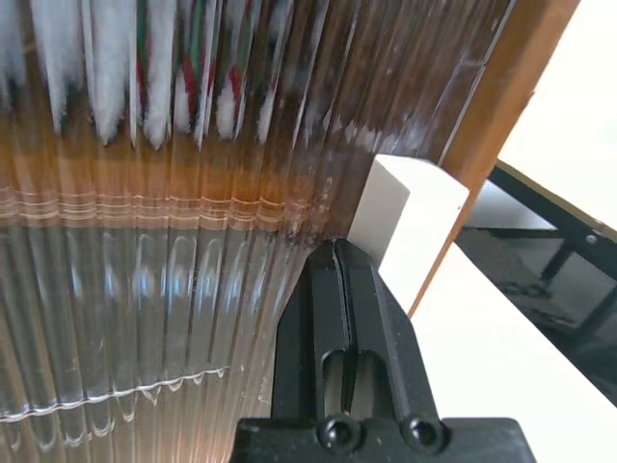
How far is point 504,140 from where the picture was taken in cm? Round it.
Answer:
11 centimetres.
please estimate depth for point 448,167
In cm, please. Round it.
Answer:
11 centimetres.
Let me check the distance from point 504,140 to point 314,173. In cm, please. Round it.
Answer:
5 centimetres.
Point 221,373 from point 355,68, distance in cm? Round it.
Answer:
12 centimetres.
